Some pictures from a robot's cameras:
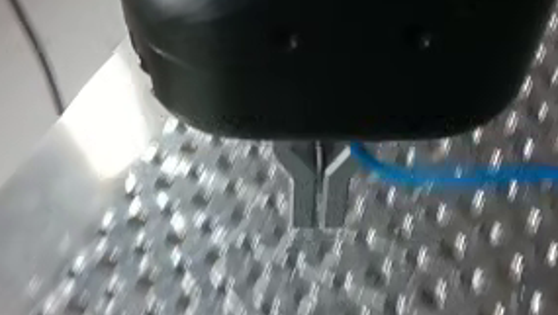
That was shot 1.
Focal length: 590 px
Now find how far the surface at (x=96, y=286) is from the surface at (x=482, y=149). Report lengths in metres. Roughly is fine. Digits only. 0.16
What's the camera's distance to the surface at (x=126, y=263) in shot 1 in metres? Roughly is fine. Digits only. 0.24
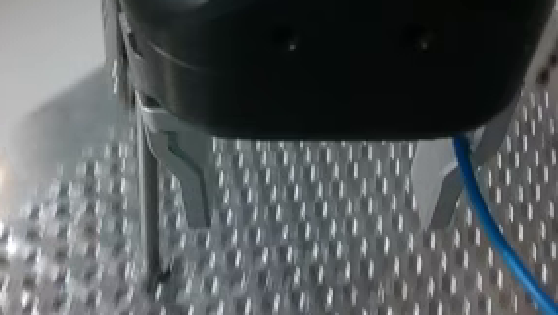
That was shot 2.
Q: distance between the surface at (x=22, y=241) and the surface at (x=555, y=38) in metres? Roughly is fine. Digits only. 0.44
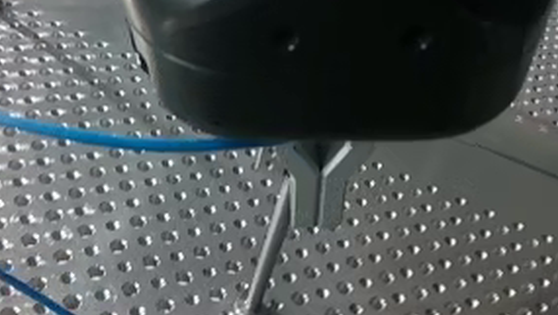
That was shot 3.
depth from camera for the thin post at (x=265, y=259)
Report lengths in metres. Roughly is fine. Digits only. 0.27
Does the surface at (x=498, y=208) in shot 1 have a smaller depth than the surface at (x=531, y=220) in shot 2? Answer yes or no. yes
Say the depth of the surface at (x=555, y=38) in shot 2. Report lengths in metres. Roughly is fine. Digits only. 0.51
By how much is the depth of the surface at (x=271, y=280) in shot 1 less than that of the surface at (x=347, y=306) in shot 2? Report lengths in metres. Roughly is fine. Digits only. 0.07
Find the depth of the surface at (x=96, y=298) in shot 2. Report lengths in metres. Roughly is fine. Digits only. 0.28
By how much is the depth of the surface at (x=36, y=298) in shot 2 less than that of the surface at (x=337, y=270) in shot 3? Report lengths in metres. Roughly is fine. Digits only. 0.06
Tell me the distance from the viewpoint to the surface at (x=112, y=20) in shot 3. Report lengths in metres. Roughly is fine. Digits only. 0.47
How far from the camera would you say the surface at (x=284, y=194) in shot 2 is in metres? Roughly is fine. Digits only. 0.34
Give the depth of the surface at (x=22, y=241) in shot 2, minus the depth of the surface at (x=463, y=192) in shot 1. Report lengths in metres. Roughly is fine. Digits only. 0.07
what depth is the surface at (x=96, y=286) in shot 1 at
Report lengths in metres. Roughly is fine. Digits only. 0.24
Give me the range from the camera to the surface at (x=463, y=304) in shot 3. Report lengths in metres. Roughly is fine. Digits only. 0.34
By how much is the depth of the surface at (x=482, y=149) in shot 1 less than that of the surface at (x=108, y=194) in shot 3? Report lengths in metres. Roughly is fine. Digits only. 0.09
